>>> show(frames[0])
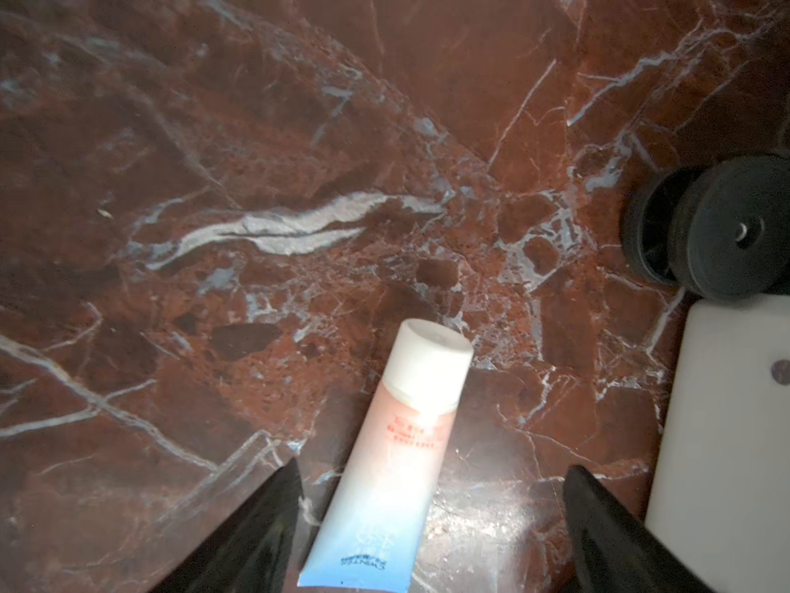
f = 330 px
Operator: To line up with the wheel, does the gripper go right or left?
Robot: right
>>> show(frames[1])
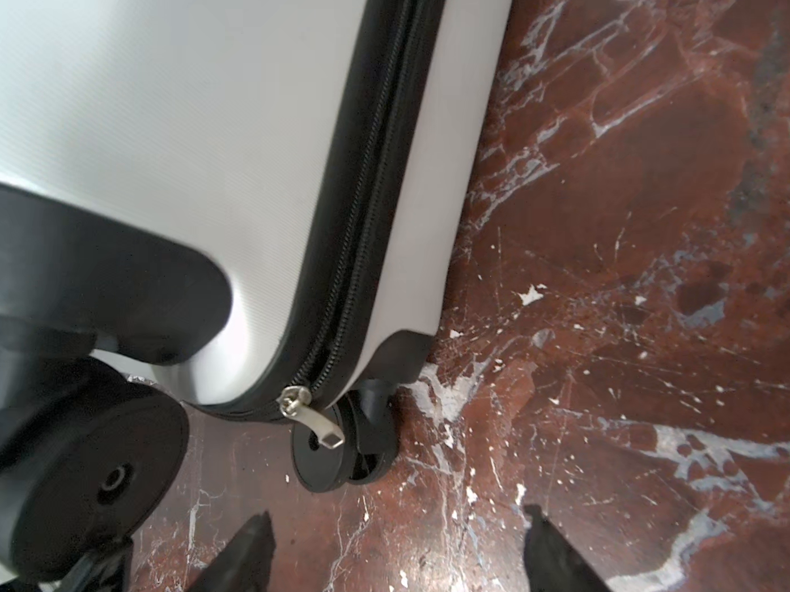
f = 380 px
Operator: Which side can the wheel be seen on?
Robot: left
